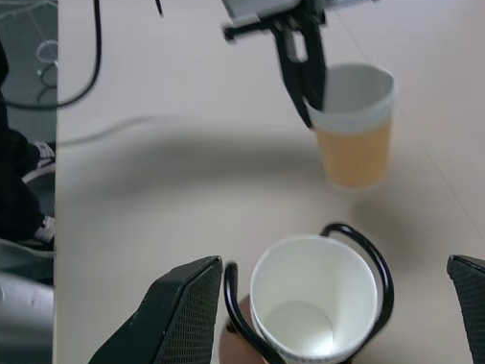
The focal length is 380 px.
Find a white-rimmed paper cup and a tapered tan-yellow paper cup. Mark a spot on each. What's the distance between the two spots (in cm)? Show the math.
White-rimmed paper cup: at (313, 286), depth ~ 27.8 cm
Tapered tan-yellow paper cup: at (352, 127), depth ~ 29.0 cm
Difference in the image plane ~ 12.4 cm
Depth difference = 29.0 - 27.8 = 1.2 cm
Straight-line distance = sqrt(difference in the image plane**2 + depth difference**2) = sqrt(12.4**2 + 1.2**2) = 12.5 cm
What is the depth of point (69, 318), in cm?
29.6
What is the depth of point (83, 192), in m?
0.359
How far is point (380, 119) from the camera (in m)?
0.292
